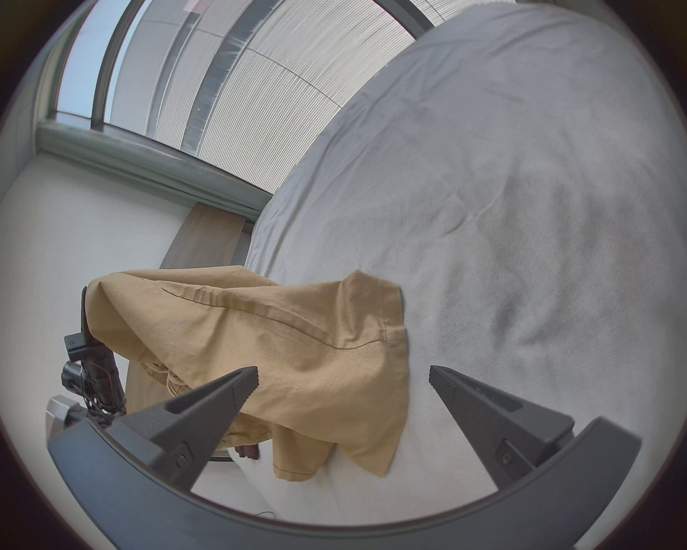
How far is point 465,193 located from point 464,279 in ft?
0.301

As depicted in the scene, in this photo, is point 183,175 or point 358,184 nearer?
point 358,184

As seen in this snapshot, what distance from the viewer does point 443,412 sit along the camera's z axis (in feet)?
0.393

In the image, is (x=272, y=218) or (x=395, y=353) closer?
(x=395, y=353)

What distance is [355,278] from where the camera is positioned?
0.205 metres

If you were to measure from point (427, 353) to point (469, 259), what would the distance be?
92mm

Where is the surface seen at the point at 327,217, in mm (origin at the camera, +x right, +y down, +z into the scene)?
(-34, -124, 386)

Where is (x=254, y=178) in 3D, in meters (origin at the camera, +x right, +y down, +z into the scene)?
(-0.610, -0.669, 1.121)

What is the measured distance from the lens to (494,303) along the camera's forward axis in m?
0.119

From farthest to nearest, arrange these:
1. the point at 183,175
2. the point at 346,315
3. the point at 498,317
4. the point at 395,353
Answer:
the point at 183,175 → the point at 346,315 → the point at 395,353 → the point at 498,317

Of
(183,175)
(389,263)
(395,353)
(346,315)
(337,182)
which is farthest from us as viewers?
(183,175)

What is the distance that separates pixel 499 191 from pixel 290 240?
0.501 metres

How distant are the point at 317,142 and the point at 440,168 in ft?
2.545

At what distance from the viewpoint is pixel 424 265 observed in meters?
0.180

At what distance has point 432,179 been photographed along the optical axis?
0.653 ft

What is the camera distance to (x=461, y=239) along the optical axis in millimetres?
154

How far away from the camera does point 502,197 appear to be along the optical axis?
0.128 meters

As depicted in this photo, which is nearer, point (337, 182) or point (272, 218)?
point (337, 182)

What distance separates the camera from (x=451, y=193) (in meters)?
0.174

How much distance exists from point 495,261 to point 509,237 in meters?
0.024

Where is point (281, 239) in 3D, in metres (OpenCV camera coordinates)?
(-0.203, -0.117, 0.590)

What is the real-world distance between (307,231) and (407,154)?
11.18 inches

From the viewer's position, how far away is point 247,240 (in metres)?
1.222
